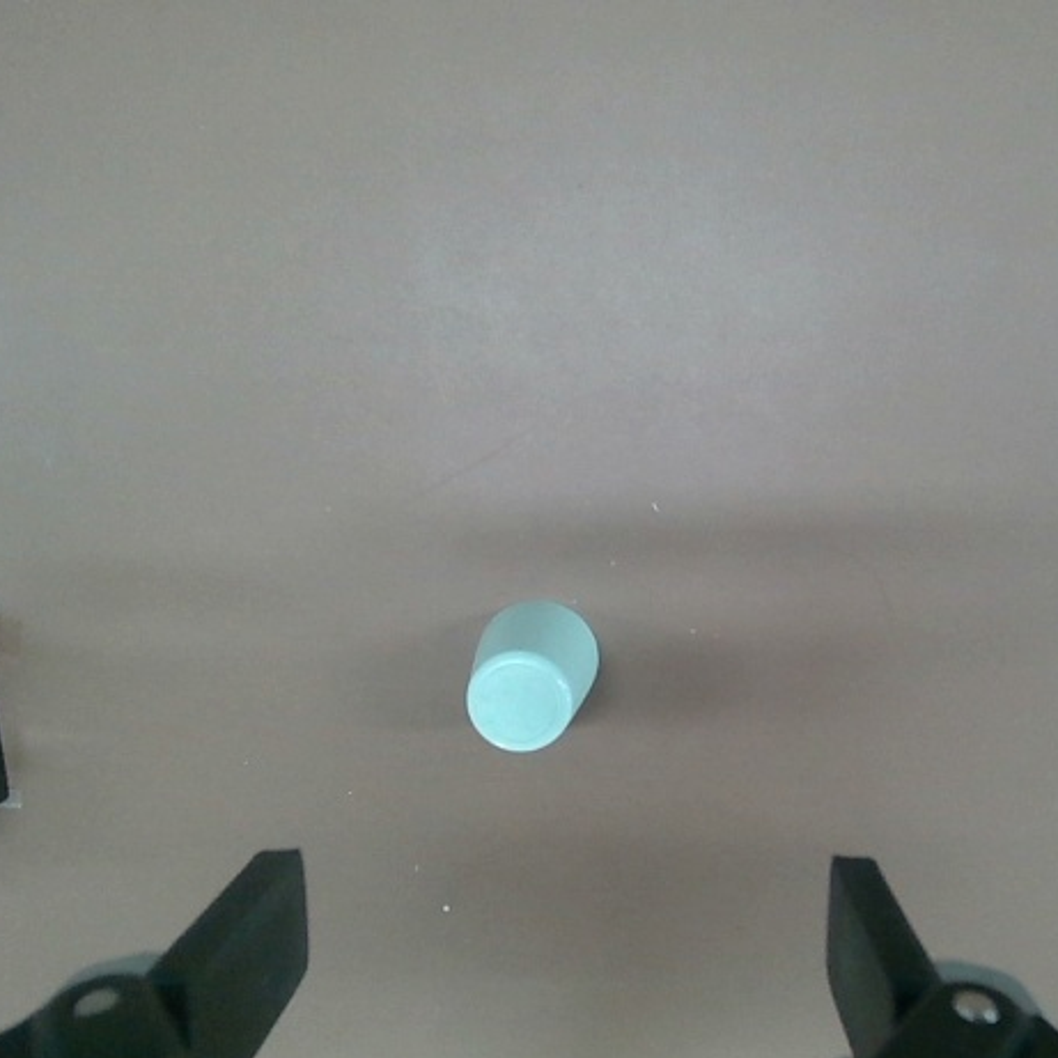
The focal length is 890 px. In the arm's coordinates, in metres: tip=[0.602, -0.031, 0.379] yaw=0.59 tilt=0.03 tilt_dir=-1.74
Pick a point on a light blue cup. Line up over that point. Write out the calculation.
Light blue cup: at (533, 671)
Going straight down, the gripper lands at: (625, 563)
Error right in the image ~ -0.047 m
Error up in the image ~ -0.043 m
Image right, in the arm's axes = (cos(yaw), sin(yaw)) = (cos(0.59), sin(0.59)) = (0.831, 0.556)
Image up, in the arm's axes = (-sin(yaw), cos(yaw)) = (-0.556, 0.831)
Move = error right * image right + error up * image up = -0.047 * (0.831, 0.556) + (-0.043) * (-0.556, 0.831) = (-0.015, -0.062) m
New position = tip + move = (0.602, -0.031) + (-0.015, -0.062) = (0.587, -0.093) m
Length of the move = sqrt((-0.015)**2 + (-0.062)**2) = 0.064 m
Lined up before the move (within 0.02 m)? 0.064 >= 0.02, so no
